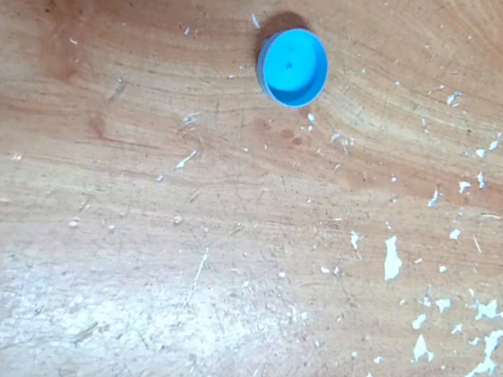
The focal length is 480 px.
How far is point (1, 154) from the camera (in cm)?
15.2
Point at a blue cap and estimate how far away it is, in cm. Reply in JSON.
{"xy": [292, 65], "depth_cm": 18.1}
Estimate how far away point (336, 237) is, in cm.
20.9
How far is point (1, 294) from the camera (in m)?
0.160
